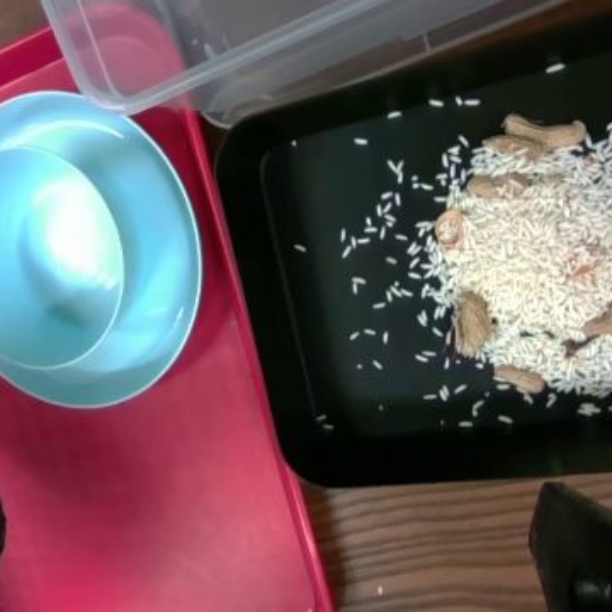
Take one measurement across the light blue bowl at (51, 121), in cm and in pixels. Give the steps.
Actual span ≈ 18.3 cm
Edges: (8, 103), (129, 397)
Apparent span = sqrt((129 - 8)^2 + (397 - 103)^2) = 318 px
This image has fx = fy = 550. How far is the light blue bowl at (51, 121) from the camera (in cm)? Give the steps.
Depth = focal length * actual span / apparent span = 550 * 18.3 / 318 = 31.7 cm
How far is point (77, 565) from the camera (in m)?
0.396
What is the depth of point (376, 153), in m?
0.274
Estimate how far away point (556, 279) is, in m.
0.258
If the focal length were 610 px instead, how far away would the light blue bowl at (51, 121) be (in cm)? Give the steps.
Depth = focal length * actual span / apparent span = 610 * 18.3 / 318 = 35.1 cm
